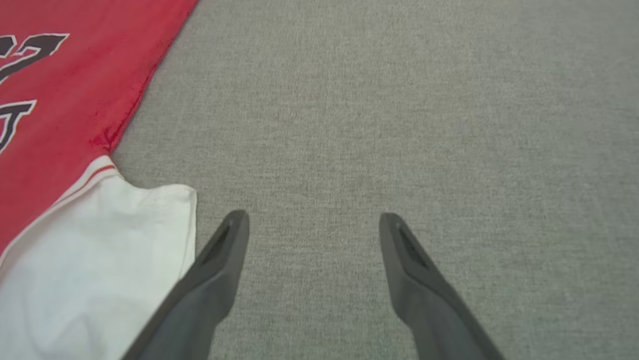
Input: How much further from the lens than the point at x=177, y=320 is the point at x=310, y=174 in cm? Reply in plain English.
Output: The additional distance from the camera to the point at x=310, y=174, beyond the point at x=177, y=320, is 11.6 centimetres.
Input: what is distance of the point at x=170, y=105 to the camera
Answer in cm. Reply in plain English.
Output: The depth of the point at x=170, y=105 is 21.1 centimetres.
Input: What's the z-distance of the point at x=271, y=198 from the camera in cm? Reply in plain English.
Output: The camera's distance to the point at x=271, y=198 comes out to 17.5 centimetres.
